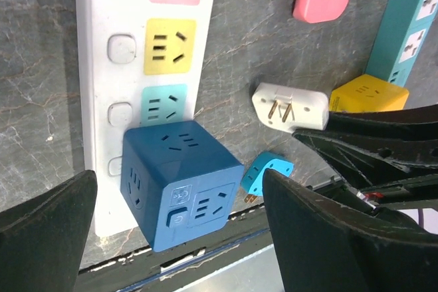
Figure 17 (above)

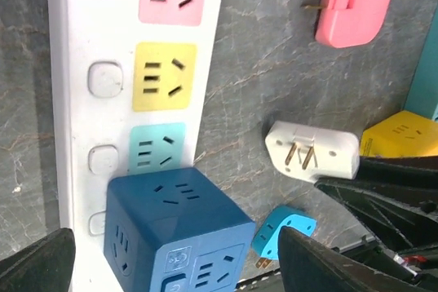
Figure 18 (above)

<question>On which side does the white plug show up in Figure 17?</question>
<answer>Right.</answer>
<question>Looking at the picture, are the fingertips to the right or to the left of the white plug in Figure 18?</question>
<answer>Left.</answer>
